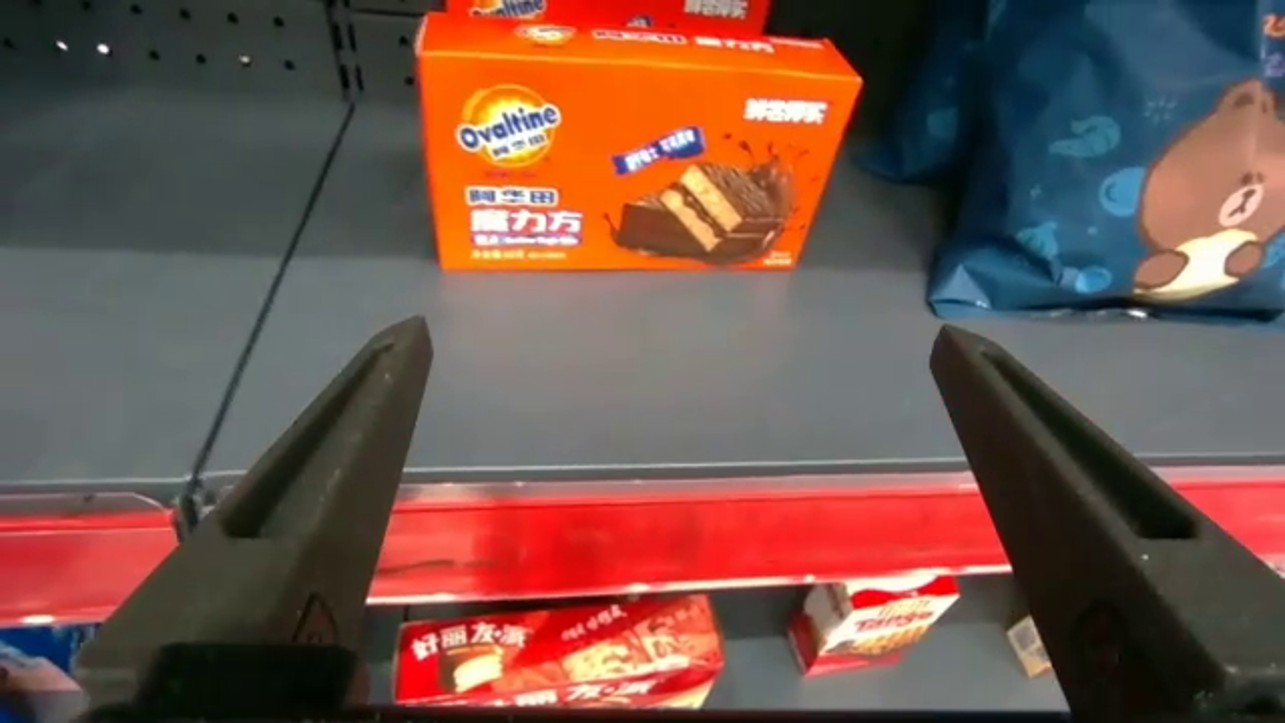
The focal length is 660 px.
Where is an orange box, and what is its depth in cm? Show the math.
Pixel: (631, 147)
Edge pixels: (426, 140), (834, 156)
Apparent size = √((834 - 426)² + (156 - 140)²) = 408 px
Real size ≈ 17.6 cm
Depth = focal length · real size / apparent size = 660 · 17.6 / 408 = 28.5 cm
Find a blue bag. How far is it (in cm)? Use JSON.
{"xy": [1121, 211], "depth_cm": 29.7}
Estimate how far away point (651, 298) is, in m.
0.31
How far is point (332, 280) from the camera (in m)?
0.30
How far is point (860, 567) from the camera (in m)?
0.26
